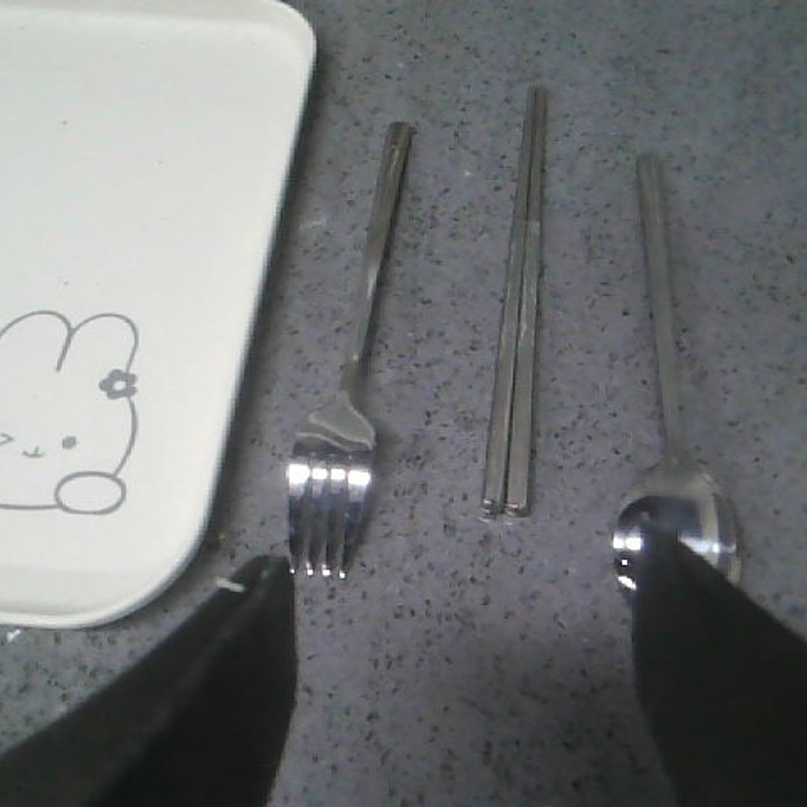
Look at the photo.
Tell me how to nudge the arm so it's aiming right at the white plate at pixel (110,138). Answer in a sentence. The horizontal and vertical correction to target the white plate at pixel (110,138) is 0.140 meters to the left and 0.046 meters up.
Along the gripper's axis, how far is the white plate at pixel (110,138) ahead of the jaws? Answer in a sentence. Along where the gripper points, the separation between its tips and the white plate at pixel (110,138) is 0.242 meters.
